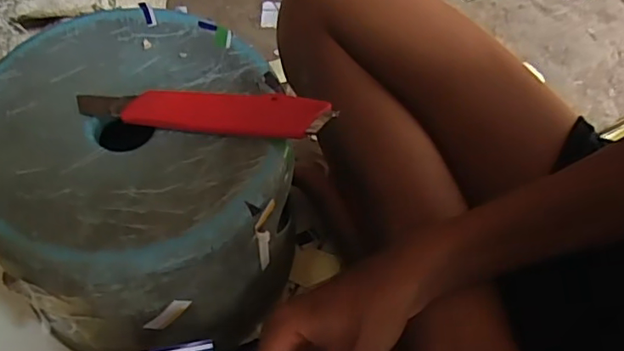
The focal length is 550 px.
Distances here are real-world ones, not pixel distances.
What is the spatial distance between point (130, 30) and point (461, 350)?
12.89 inches

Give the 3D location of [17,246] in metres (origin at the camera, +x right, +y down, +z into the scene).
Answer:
(-0.173, 0.041, 0.306)

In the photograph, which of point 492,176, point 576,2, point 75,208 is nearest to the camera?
point 75,208

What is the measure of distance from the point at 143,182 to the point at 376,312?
0.557ft

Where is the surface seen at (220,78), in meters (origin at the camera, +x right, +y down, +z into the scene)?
(-0.066, -0.069, 0.392)

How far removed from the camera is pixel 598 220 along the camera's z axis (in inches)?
14.36

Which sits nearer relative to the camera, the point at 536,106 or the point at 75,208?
the point at 75,208

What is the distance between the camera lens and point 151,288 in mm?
321

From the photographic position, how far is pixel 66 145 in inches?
13.97

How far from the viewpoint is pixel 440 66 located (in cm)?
46.1

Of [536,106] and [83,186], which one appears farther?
[536,106]

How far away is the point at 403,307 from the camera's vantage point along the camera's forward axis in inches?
13.85

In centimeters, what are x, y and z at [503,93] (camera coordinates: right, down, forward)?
(14.7, -6.3, 45.0)

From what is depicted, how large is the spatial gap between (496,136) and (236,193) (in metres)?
0.221

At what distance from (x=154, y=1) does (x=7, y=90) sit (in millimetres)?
355

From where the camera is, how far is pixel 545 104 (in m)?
0.447

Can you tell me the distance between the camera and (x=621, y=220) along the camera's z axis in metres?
0.364

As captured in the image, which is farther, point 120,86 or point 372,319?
point 120,86

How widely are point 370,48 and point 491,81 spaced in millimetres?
99

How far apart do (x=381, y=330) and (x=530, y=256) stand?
0.358ft

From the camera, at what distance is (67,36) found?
1.314 ft

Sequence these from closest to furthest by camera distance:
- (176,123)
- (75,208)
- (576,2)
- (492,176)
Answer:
(75,208) → (176,123) → (492,176) → (576,2)

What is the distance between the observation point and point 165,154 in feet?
1.171
